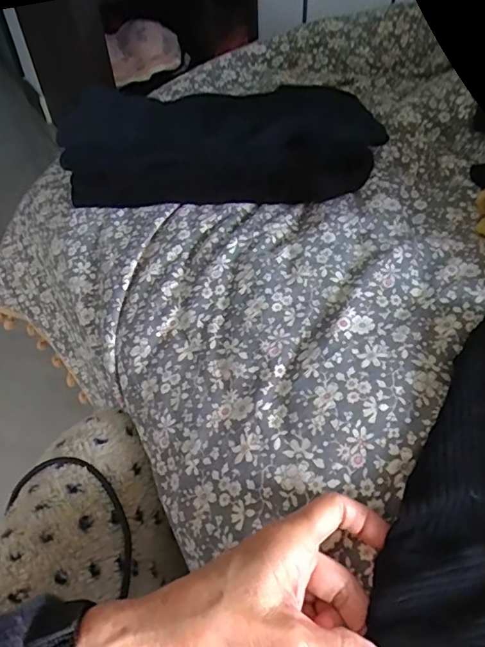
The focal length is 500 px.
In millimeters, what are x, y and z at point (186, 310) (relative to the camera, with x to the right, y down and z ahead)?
(-46, -10, 412)

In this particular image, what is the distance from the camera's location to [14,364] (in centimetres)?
108.3

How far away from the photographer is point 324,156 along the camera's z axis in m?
0.454

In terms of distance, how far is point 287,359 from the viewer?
357mm

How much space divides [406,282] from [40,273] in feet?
1.344

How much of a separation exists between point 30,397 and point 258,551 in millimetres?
972

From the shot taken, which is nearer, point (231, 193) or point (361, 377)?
point (361, 377)

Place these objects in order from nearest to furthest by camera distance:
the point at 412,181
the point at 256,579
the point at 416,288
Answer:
the point at 256,579 → the point at 416,288 → the point at 412,181

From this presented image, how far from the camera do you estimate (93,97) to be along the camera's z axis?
0.509 metres

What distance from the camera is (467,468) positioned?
0.280 meters

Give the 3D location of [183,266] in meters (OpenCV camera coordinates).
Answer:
(-0.052, -0.050, 0.442)

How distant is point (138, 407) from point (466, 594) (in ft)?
0.826

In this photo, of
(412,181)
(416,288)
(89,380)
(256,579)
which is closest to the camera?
(256,579)

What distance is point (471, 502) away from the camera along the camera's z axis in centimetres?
27.1

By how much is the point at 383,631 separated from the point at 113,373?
26.9cm

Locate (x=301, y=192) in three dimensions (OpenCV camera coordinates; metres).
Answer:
(0.055, -0.122, 0.468)

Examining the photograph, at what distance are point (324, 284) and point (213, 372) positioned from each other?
11.1 centimetres

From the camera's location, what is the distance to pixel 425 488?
277 millimetres

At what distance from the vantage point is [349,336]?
355 millimetres

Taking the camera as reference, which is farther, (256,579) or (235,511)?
(235,511)

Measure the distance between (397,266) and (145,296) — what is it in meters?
0.211

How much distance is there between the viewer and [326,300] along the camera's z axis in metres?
0.382
